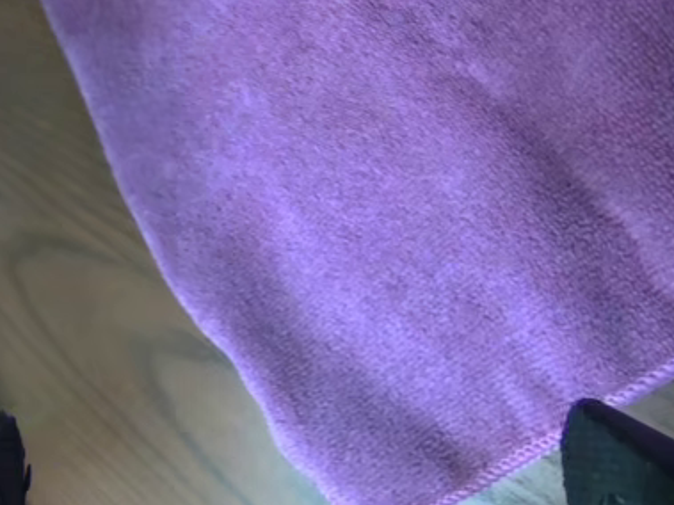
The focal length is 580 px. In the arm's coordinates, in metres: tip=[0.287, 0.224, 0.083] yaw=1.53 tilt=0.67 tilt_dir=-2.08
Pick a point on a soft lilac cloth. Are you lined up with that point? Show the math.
Soft lilac cloth: pixel (475, 134)
Where the gripper would land, going straight down: (464, 320)
Error right in the picture ≈ 0.001 m
Error up in the picture ≈ 0.055 m
Picture right, in the arm's axes = (cos(yaw), sin(yaw)) = (cos(1.53), sin(1.53)) = (0.041, 0.999)
Picture up, in the arm's axes = (-sin(yaw), cos(yaw)) = (-0.999, 0.041)
Move = error right * picture right + error up * picture up = 0.001 * (0.041, 0.999) + 0.055 * (-0.999, 0.041) = (-0.055, 0.003) m
Target = tip + move = (0.287, 0.224) + (-0.055, 0.003) = (0.232, 0.227) m
Distance to move = sqrt((-0.055)^2 + 0.003^2) = 0.055 m
Lined up (within 0.02 m)? 0.055 >= 0.02, so no
